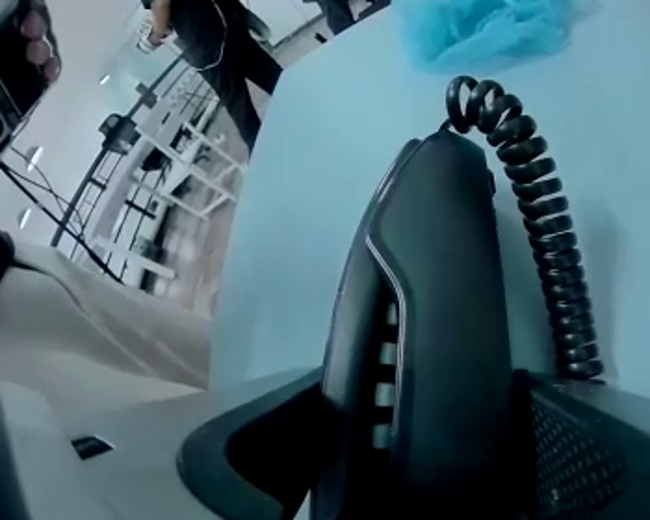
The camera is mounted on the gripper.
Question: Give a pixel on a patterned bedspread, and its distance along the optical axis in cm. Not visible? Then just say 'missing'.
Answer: missing

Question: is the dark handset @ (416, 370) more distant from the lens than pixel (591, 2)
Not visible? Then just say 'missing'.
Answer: no

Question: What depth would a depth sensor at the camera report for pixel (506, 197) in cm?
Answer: 11.8 cm

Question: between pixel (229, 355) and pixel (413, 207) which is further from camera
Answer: pixel (229, 355)

